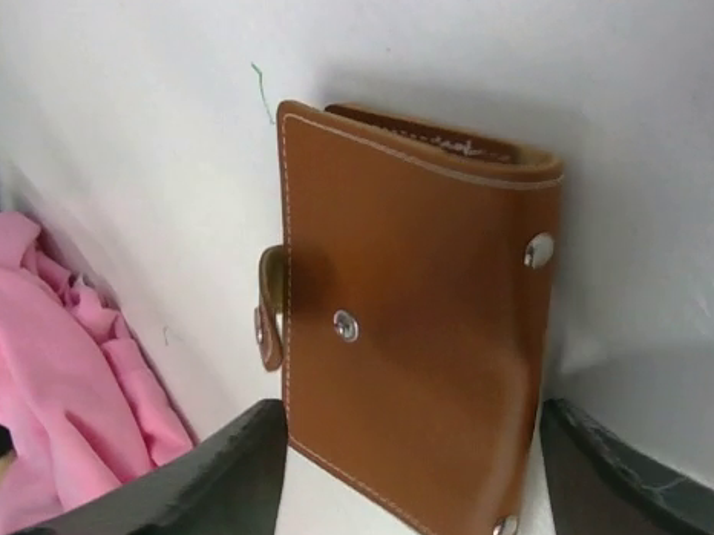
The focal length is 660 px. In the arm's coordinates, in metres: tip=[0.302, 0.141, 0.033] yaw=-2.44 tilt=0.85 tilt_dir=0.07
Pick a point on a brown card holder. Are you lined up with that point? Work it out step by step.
Brown card holder: pixel (406, 276)
Where the gripper would land if it went straight down: (444, 393)
Gap right in the image ≈ -0.010 m
Gap up in the image ≈ 0.027 m
Image right, in the arm's axes = (cos(yaw), sin(yaw)) = (cos(-2.44), sin(-2.44)) = (-0.764, -0.645)
Image up, in the arm's axes = (-sin(yaw), cos(yaw)) = (0.645, -0.764)
Move = gap right × image right + gap up × image up = -0.010 × (-0.764, -0.645) + 0.027 × (0.645, -0.764) = (0.025, -0.014) m
Target = tip + move = (0.302, 0.141) + (0.025, -0.014) = (0.327, 0.127) m
Distance to move = √(0.025² + (-0.014)²) = 0.029 m
Lined up (within 0.02 m)? 0.029 ≥ 0.02, so no
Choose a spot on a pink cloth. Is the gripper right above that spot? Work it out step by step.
Pink cloth: pixel (14, 341)
Where the gripper would land if it went straight down: (444, 393)
Gap right in the image ≈ -0.209 m
Gap up in the image ≈ -0.041 m, after correcting for the viewing angle (in raw pixels, the point is above the landing spot)
Image right, in the arm's axes = (cos(yaw), sin(yaw)) = (cos(-2.44), sin(-2.44)) = (-0.764, -0.645)
Image up, in the arm's axes = (-sin(yaw), cos(yaw)) = (0.645, -0.764)
Move = gap right × image right + gap up × image up = -0.209 × (-0.764, -0.645) + (-0.041) × (0.645, -0.764) = (0.133, 0.166) m
Target = tip + move = (0.302, 0.141) + (0.133, 0.166) = (0.435, 0.307) m
Distance to move = √(0.133² + 0.166²) = 0.213 m
Lined up (within 0.02 m)? 0.213 ≥ 0.02, so no
